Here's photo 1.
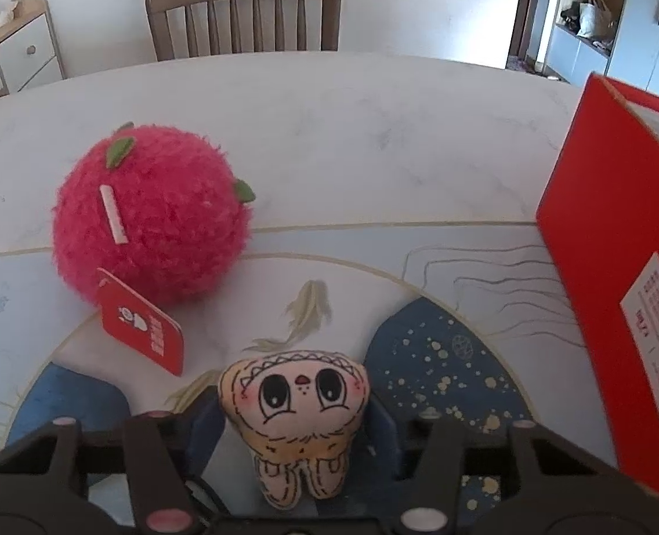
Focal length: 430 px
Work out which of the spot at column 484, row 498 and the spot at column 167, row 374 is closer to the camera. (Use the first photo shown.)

the spot at column 484, row 498

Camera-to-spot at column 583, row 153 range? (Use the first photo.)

~7.7 inches

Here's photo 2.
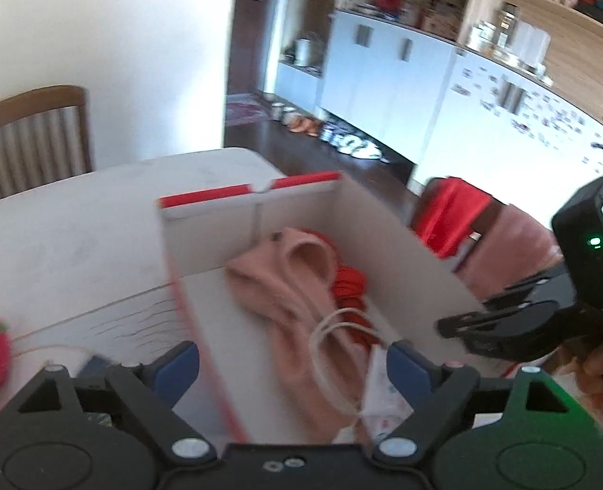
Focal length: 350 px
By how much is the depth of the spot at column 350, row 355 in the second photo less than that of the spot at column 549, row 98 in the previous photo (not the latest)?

4.7 inches

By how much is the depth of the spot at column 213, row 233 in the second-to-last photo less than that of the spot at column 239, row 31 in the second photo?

93.7 inches

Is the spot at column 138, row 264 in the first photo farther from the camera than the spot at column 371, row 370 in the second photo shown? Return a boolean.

false

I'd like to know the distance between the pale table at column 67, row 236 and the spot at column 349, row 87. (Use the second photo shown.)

~88.2 inches

